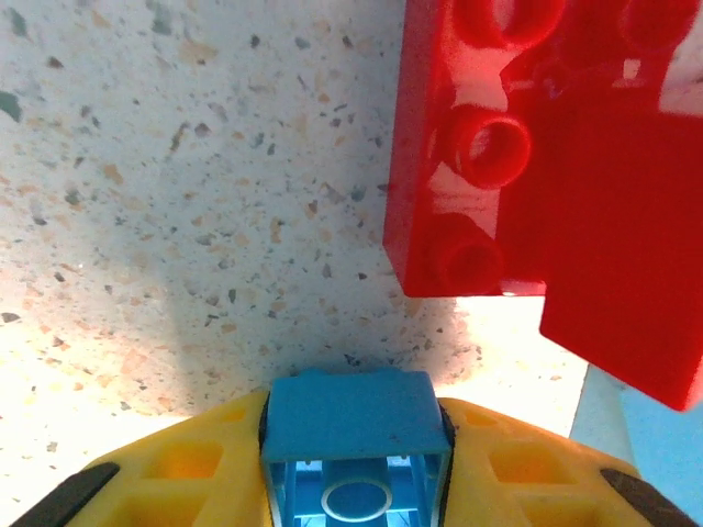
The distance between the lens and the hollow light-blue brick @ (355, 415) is 2.9 inches.
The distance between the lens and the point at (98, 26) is 2.4 inches.
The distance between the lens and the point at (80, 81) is 2.5 inches.
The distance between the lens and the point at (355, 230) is 3.2 inches.
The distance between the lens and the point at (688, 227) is 1.8 inches.
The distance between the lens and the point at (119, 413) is 3.7 inches.
